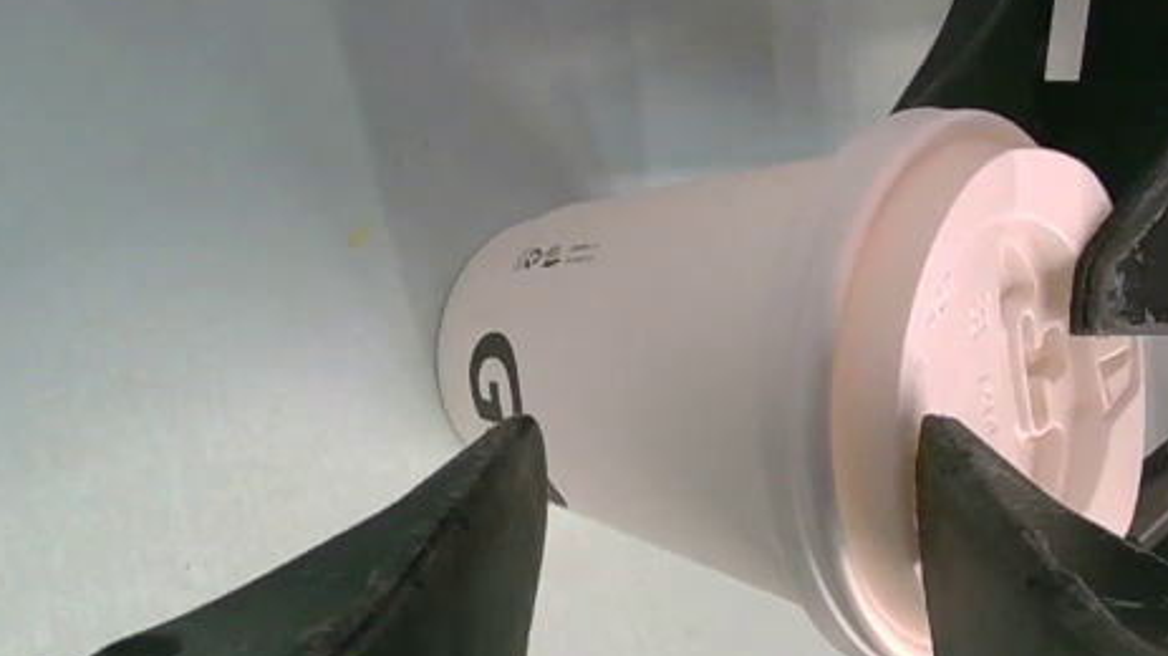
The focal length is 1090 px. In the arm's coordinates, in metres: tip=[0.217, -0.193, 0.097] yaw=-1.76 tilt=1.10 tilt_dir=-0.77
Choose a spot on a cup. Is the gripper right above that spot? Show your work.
Cup: at (722, 369)
Where the gripper would land: (726, 440)
Error right in the picture ≈ 0.004 m
Error up in the picture ≈ 0.009 m
Picture right, in the arm's axes = (cos(yaw), sin(yaw)) = (cos(-1.76), sin(-1.76)) = (-0.188, -0.982)
Picture up, in the arm's axes = (-sin(yaw), cos(yaw)) = (0.982, -0.188)
Move = error right × picture right + error up × picture up = 0.004 × (-0.188, -0.982) + 0.009 × (0.982, -0.188) = (0.008, -0.006) m
Target = tip + move = (0.217, -0.193) + (0.008, -0.006) = (0.225, -0.199) m
Distance to move = √(0.008² + (-0.006)²) = 0.010 m
Lined up (within 0.02 m)? 0.010 < 0.02, so yes
